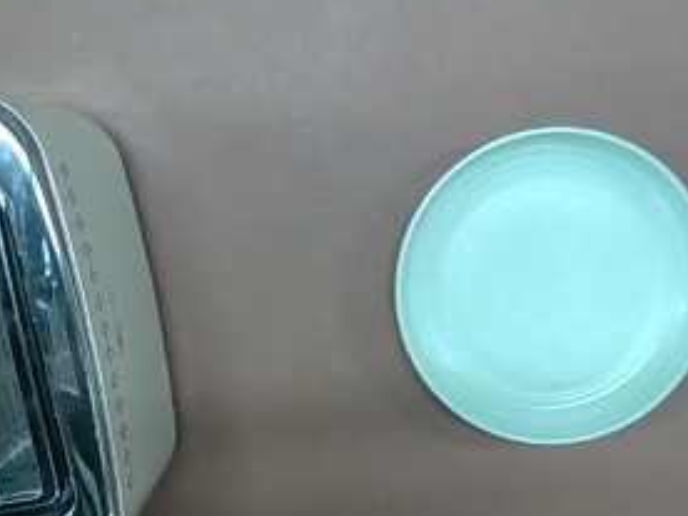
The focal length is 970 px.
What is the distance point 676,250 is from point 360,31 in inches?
9.47

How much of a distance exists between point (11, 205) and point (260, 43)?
226mm

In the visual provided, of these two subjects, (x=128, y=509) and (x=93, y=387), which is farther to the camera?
(x=128, y=509)

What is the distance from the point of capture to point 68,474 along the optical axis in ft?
1.47

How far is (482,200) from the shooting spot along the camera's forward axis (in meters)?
0.61

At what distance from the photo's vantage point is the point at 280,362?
2.050 feet

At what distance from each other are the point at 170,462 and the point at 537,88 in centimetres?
33.7

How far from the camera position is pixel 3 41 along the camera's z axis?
605mm

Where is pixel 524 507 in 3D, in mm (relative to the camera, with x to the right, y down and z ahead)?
(120, 166, 635)

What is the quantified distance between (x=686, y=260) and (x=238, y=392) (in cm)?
29.7

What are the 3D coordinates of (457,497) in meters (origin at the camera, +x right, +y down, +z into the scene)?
(0.075, 0.159, 0.634)

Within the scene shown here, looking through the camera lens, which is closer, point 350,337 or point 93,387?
point 93,387

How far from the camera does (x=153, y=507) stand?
0.63 meters

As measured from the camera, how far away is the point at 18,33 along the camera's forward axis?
60.4 cm

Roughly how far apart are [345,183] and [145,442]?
203 millimetres

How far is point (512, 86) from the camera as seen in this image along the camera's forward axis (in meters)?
0.61

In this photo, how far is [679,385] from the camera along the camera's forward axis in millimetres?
627

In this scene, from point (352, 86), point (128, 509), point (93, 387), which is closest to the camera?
point (93, 387)

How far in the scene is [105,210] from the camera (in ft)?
1.73

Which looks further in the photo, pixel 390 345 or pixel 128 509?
pixel 390 345

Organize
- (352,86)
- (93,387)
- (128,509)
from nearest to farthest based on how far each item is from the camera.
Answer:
(93,387)
(128,509)
(352,86)

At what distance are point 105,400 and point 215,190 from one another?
0.20 meters

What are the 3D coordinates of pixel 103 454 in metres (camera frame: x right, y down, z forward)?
(-0.113, 0.093, 0.449)
